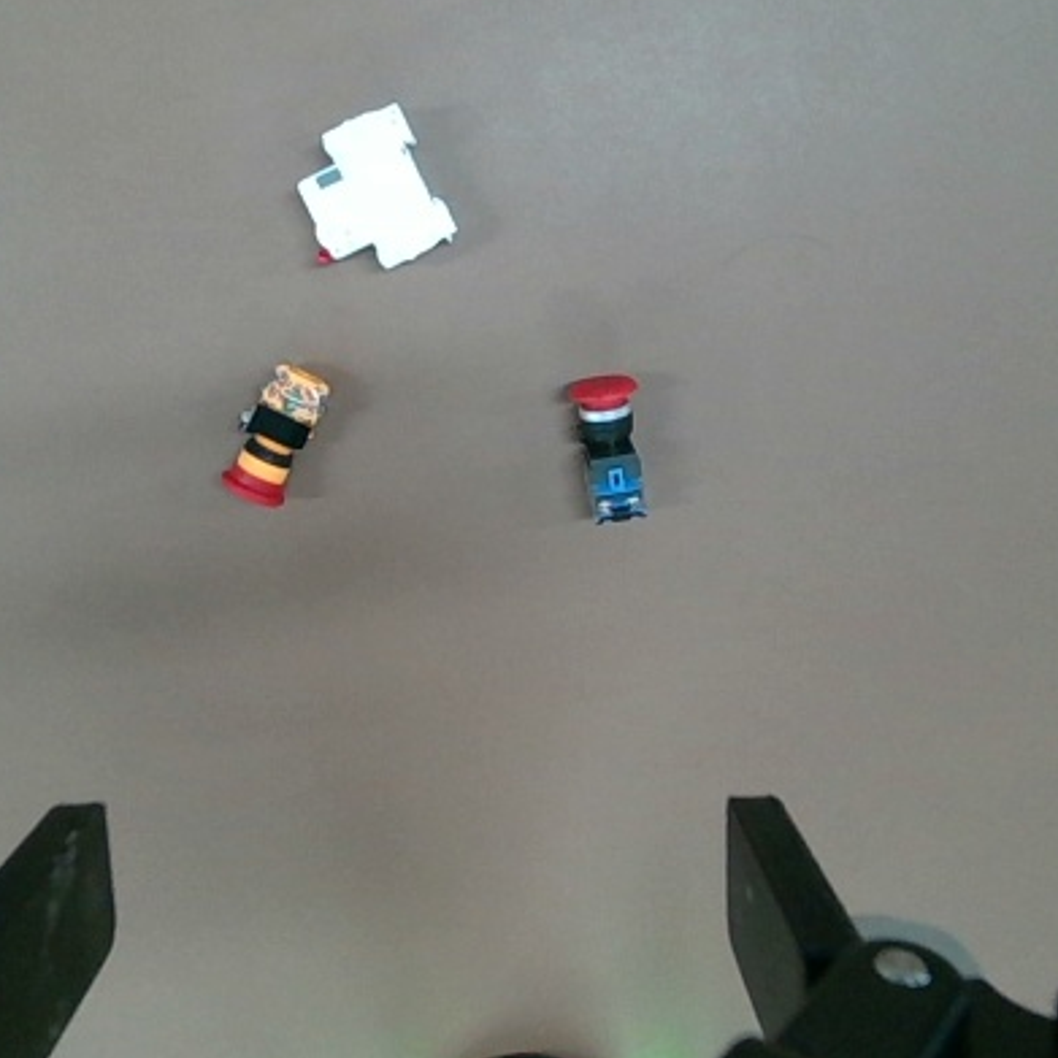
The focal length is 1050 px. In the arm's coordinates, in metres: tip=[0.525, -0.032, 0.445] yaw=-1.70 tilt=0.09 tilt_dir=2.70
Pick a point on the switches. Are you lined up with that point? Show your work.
Switches: at (277, 437)
Going straight down, the gripper lands at: (481, 387)
Error right in the image ≈ -0.114 m
Error up in the image ≈ -0.023 m
Image right, in the arm's axes = (cos(yaw), sin(yaw)) = (cos(-1.70), sin(-1.70)) = (-0.129, -0.992)
Image up, in the arm's axes = (-sin(yaw), cos(yaw)) = (0.992, -0.129)
Move = error right * image right + error up * image up = -0.114 * (-0.129, -0.992) + (-0.023) * (0.992, -0.129) = (-0.008, 0.116) m
Target = tip + move = (0.525, -0.032) + (-0.008, 0.116) = (0.517, 0.084) m
Distance to move = sqrt((-0.008)^2 + 0.116^2) = 0.116 m
Lined up (within 0.02 m)? 0.116 >= 0.02, so no
